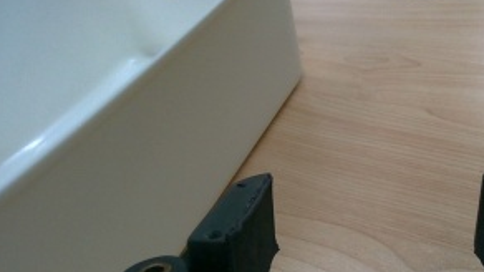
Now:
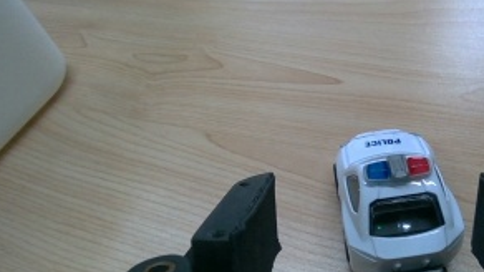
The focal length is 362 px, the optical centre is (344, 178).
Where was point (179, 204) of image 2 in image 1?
[423, 155]
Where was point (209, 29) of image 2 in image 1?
[399, 39]
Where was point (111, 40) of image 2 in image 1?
[321, 49]
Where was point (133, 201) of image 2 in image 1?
[385, 153]
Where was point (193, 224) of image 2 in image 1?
[439, 168]
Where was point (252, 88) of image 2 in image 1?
[452, 79]
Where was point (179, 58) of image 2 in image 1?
[383, 60]
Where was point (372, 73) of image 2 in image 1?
out of view
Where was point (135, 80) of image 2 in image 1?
[352, 75]
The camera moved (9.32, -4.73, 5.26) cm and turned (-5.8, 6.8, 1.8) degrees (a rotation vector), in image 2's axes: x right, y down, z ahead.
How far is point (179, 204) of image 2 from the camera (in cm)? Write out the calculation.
Same point in image 1: (423, 155)
Lens distortion: small
Without the rotation = (423, 155) rotated by (5.8, -6.8, -1.8) degrees = (378, 117)
Shift in x = 378 − 179 = 199 px
Pixels from centre = 378 − 344 = 34 px
Depth = (focal length × move right − pixels from centre × move ahead) / shift = (362 × 9.32 − 34 × 5.26) / 199 = (3373.84 − 178.84) / 199 = 3195 / 199 = 16.1 cm
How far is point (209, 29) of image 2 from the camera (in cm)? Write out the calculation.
Same point in image 1: (399, 39)
Lens distortion: small
Without the rotation = (399, 39) rotated by (5.8, -6.8, -1.8) degrees = (352, -4)
Shift in x = 352 − 209 = 143 px
Pixels from centre = 352 − 344 = 8 px
Depth = (focal length × move right − pixels from centre × move ahead) / shift = (362 × 9.32 − 8 × 5.26) / 143 = (3373.84 − 42.08) / 143 = 3331.76 / 143 = 23.3 cm
